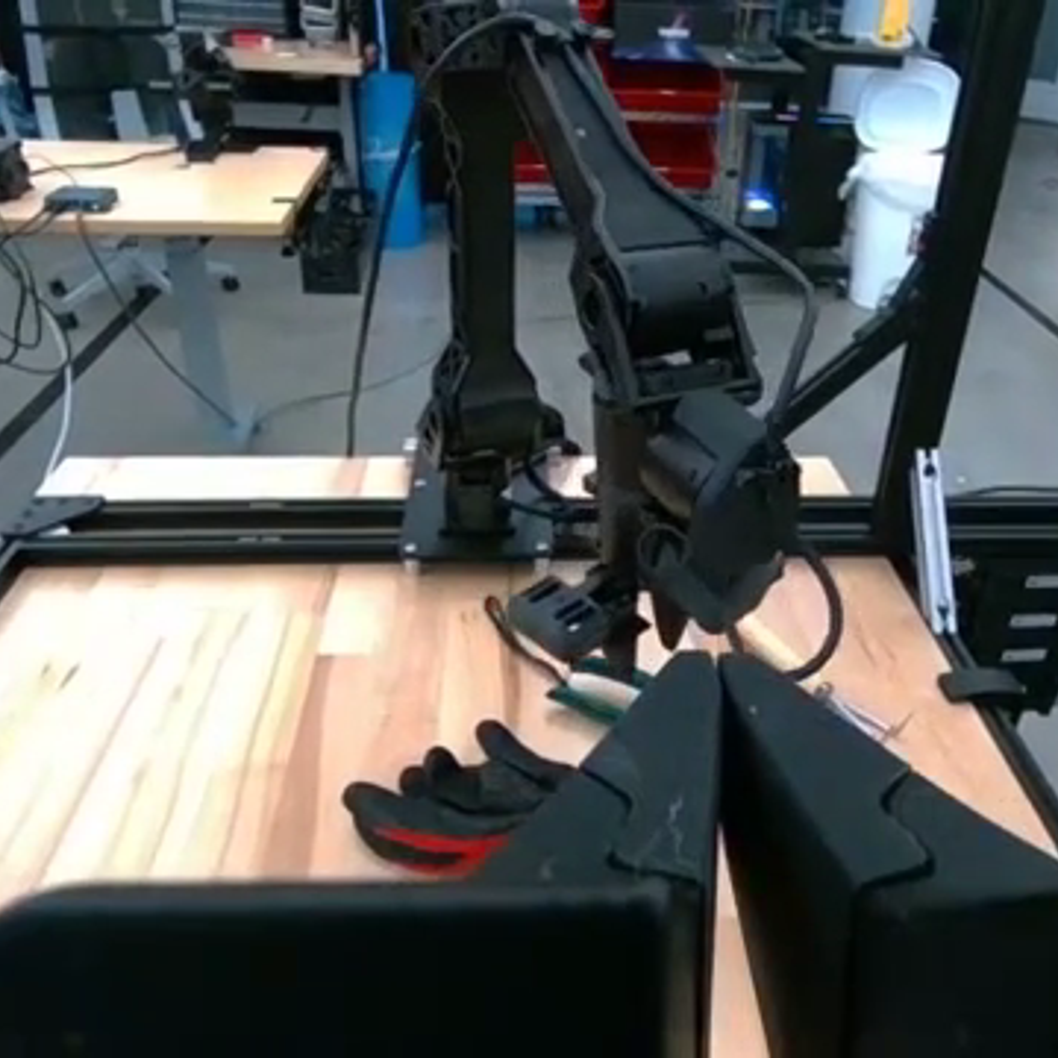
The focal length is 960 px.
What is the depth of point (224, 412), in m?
2.781
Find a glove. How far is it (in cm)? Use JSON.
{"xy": [433, 824], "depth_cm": 51.3}
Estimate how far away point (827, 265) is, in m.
4.302
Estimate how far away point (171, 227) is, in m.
1.874
